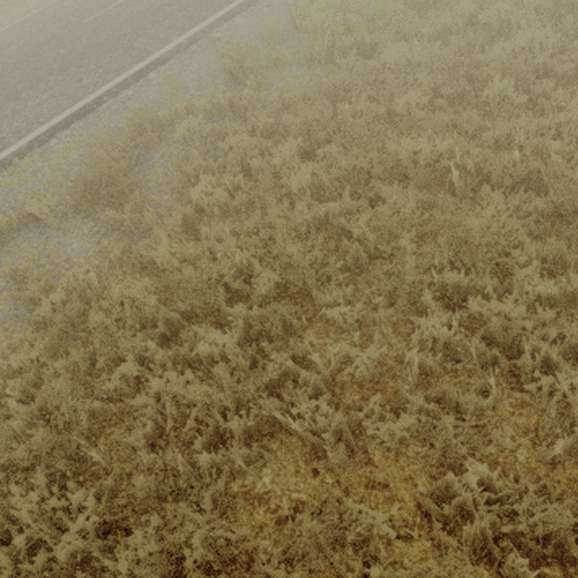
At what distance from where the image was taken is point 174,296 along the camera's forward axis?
5357 millimetres

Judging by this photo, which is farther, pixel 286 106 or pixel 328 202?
pixel 286 106

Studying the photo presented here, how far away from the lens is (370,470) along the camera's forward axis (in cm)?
426

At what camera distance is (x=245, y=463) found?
4367mm

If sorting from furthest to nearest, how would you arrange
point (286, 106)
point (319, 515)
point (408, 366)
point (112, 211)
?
point (286, 106) > point (112, 211) > point (408, 366) > point (319, 515)

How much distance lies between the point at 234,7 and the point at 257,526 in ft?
33.4

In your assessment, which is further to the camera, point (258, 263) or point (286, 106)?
point (286, 106)

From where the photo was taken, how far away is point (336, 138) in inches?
255

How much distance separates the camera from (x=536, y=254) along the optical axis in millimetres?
5043

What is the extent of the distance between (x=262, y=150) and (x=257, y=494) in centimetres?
457

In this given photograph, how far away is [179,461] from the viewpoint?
12.8 feet

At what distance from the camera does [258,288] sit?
524 cm

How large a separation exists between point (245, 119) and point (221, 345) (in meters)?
4.31

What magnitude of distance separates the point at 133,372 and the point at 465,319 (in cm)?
310

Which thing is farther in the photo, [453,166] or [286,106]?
[286,106]

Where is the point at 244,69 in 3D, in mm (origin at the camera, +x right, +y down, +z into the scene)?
(-764, -3676, 8391)

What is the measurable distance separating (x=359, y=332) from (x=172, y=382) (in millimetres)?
1828

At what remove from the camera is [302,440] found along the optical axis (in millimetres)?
4493

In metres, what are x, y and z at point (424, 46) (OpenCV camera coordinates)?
(1.91, -3.52, 7.58)

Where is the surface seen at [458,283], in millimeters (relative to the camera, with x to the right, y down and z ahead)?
(1518, -71, 5025)

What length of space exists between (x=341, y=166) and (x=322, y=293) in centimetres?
161

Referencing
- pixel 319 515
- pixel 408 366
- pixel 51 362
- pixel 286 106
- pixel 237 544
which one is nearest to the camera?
pixel 237 544

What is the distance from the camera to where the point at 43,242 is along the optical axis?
6526 mm
